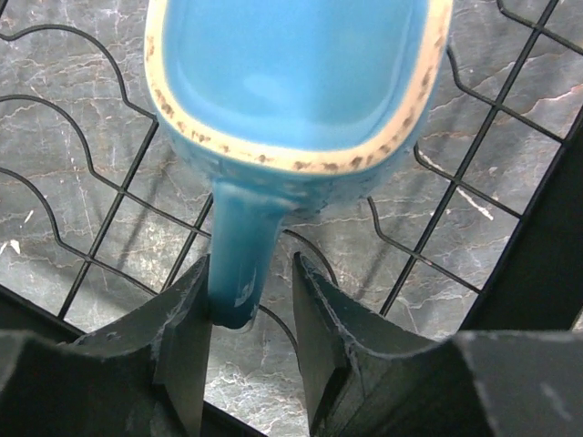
Q: What is the depth value of the blue cup seen at (297, 74)? Reply in plain English.
A: Roughly 7.3 centimeters.
Q: How far is the spot at pixel (484, 188) from me, looking through this camera? Reply in plain English.
A: 19.6 centimeters or so.
Q: What is the true 3D distance from the spot at pixel (178, 240) to the blue cup seen at (297, 74)? Reply in plain English.
A: Straight line: 13.9 centimeters.
